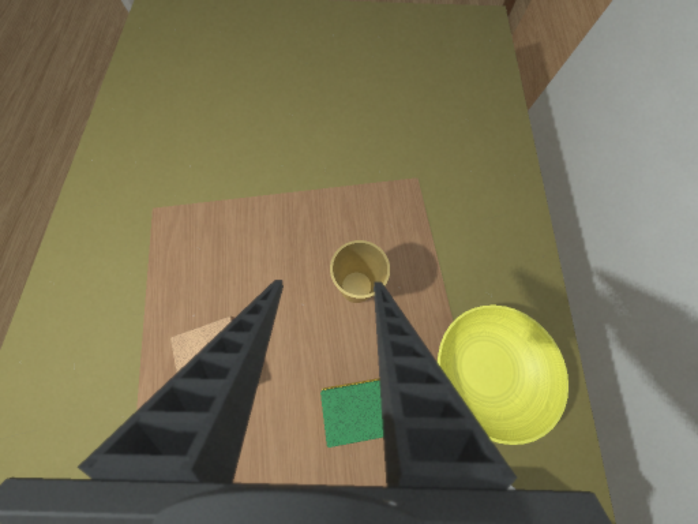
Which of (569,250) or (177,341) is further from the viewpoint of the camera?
(569,250)

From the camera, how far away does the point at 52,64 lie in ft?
5.58

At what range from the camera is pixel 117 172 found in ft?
1.46

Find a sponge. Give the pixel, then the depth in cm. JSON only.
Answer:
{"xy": [352, 412], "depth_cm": 32.2}

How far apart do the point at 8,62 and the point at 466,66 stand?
2.73 m

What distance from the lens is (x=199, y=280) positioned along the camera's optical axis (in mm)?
393

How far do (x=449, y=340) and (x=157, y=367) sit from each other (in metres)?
0.38

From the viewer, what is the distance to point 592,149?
2.008 ft

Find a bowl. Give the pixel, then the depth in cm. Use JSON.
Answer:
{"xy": [506, 373], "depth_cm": 35.7}

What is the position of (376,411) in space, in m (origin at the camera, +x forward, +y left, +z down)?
(0.323, -0.032, 0.173)

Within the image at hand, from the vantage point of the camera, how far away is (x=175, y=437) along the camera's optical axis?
0.224ft

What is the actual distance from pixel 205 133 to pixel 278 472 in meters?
0.51

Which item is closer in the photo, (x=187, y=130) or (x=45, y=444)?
(x=45, y=444)

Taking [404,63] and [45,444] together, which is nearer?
[45,444]

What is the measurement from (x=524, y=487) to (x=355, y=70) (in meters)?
0.68

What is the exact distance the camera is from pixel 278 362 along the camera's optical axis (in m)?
0.36

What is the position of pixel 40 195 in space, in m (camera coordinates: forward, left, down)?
(1.432, 1.591, -0.341)

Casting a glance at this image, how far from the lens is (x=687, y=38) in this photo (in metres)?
0.44

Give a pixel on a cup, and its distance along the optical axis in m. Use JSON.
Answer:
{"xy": [359, 269], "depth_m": 0.384}

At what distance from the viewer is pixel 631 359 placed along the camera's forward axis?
1.692 ft
